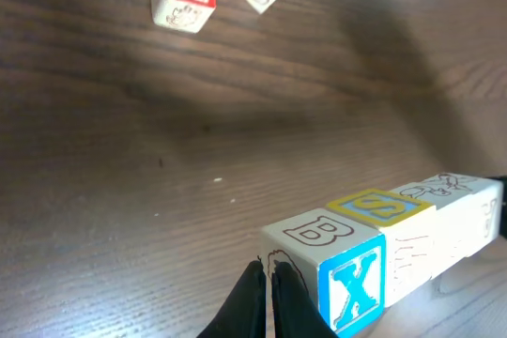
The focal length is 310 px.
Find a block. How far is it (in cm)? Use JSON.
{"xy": [331, 248], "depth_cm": 8.8}
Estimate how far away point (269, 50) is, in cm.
23.9
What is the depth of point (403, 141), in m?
0.324
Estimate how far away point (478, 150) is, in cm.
42.0
